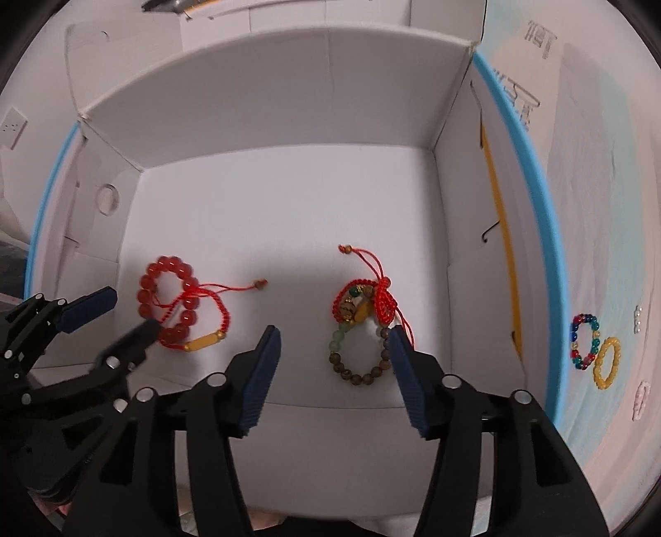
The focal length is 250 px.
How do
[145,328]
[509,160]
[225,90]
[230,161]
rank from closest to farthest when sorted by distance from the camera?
1. [509,160]
2. [145,328]
3. [225,90]
4. [230,161]

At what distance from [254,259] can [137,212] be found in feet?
0.54

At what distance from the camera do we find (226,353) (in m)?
0.18

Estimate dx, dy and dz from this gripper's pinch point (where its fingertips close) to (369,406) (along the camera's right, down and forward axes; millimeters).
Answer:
(23, 64, 38)

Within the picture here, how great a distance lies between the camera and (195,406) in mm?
60

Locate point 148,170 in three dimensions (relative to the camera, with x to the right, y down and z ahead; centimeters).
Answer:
(-22.0, -11.5, 22.0)

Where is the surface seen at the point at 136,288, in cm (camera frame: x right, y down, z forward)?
(-19.7, 1.9, 19.4)

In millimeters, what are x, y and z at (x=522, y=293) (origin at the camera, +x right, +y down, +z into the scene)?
(82, 11, 90)

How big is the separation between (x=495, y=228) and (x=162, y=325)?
25.6cm

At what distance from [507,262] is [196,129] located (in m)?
0.25

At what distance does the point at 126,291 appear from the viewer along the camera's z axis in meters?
0.19

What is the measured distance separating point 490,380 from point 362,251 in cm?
12.7

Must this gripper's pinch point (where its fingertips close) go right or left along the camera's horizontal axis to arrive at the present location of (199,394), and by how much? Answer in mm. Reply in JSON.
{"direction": "left", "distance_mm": 45}

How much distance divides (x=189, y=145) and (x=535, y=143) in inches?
15.95

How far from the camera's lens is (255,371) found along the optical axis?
82 mm

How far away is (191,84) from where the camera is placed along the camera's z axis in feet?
0.42

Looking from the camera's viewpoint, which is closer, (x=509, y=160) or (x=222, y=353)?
(x=509, y=160)

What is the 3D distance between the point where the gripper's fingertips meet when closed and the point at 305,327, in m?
0.06

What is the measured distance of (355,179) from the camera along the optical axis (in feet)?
0.67

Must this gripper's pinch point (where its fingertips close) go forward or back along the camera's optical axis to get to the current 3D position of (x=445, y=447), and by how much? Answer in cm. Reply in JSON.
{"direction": "back", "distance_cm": 8.1}

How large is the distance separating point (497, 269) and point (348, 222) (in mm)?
116

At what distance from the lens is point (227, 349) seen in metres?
0.18

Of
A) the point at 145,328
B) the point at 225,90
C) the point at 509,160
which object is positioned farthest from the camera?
the point at 225,90

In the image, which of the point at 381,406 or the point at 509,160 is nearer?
the point at 509,160

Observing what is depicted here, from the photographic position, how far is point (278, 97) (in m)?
0.16

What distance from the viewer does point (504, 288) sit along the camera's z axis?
0.11 m

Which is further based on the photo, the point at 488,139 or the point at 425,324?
the point at 425,324
